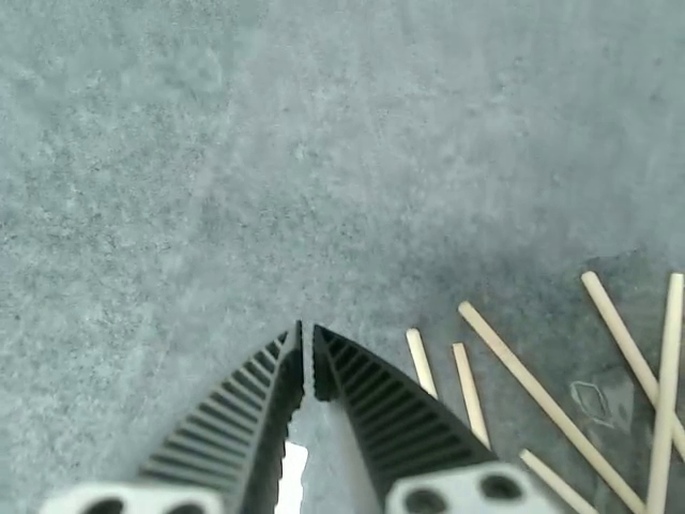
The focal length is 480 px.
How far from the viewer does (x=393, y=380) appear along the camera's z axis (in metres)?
0.105

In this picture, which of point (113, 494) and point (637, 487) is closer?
point (113, 494)

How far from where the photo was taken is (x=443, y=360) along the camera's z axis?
0.696ft

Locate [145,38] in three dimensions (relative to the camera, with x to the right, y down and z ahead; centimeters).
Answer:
(-10.0, -11.3, 24.9)

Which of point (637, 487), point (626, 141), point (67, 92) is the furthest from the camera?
point (67, 92)

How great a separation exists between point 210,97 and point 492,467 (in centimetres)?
21.8

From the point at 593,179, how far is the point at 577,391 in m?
0.094

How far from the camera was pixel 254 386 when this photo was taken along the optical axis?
103 mm

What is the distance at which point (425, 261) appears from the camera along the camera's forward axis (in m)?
0.220

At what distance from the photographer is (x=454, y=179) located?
22.5cm

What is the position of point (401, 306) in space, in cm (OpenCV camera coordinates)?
(2.8, 2.2, 21.7)

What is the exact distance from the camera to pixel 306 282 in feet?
0.729

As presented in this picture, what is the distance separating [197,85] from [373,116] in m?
0.090

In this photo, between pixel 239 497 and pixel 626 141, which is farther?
pixel 626 141

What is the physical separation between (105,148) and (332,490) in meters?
0.194

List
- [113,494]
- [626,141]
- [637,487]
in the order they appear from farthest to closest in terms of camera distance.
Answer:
[626,141] > [637,487] > [113,494]

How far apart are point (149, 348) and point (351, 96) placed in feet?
0.500

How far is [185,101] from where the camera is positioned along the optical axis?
0.242 meters

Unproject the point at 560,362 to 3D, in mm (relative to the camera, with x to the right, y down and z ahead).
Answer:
(94, 45, 208)

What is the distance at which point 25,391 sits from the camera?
224mm

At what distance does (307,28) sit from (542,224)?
0.149m

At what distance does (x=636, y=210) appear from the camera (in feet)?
0.709

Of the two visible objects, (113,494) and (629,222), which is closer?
(113,494)
